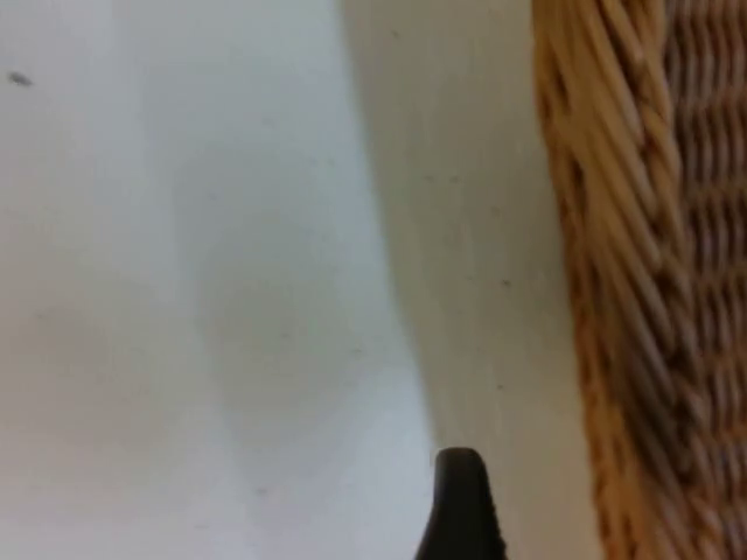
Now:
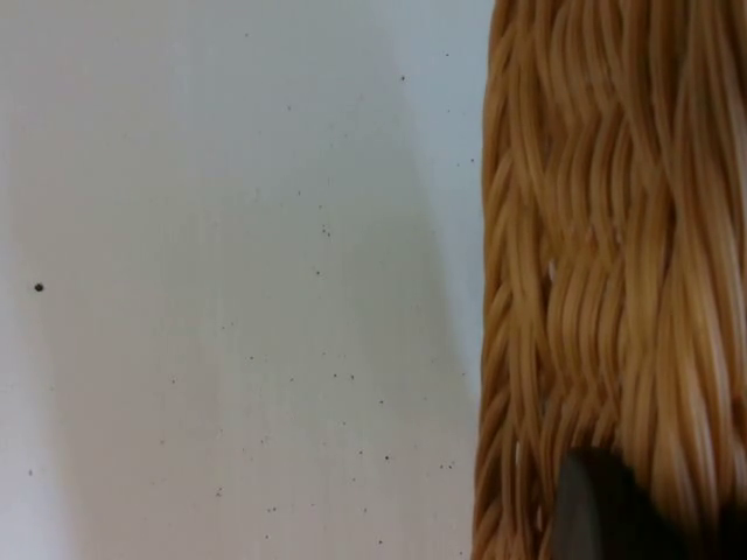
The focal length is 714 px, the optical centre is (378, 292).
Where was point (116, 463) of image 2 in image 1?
[125, 285]
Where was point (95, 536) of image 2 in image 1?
[112, 372]
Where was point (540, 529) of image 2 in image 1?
on the gripper
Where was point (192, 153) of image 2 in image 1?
out of view
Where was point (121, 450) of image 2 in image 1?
[130, 269]
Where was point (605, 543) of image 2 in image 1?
on the gripper
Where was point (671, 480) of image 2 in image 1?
on the gripper
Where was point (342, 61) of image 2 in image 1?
out of view
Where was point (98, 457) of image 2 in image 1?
[102, 278]
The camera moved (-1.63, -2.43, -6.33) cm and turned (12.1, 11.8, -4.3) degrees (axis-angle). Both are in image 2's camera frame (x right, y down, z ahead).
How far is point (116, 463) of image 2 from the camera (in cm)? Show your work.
Same point in image 1: (125, 285)
Lens distortion: small
Without the rotation = (125, 285) rotated by (-12.1, -11.8, 4.3) degrees = (-68, 418)
Shift in x = -68 - 116 = -184 px
Pixels from centre = -68 - 378 = -446 px
Depth = (focal length * move right - pixels from centre * move ahead) / shift = (714 * (-1.63) - (-446) * (-6.33)) / (-184) = (-1163.82 - 2823.18) / (-184) = -3987 / (-184) = 21.7 cm
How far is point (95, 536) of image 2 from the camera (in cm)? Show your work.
Same point in image 1: (112, 372)
Lens distortion: small
Without the rotation = (112, 372) rotated by (-12.1, -11.8, 4.3) degrees = (-104, 519)
Shift in x = -104 - 95 = -199 px
Pixels from centre = -104 - 378 = -482 px
Depth = (focal length * move right - pixels from centre * move ahead) / shift = (714 * (-1.63) - (-482) * (-6.33)) / (-199) = (-1163.82 - 3051.06) / (-199) = -4214.88 / (-199) = 21.2 cm
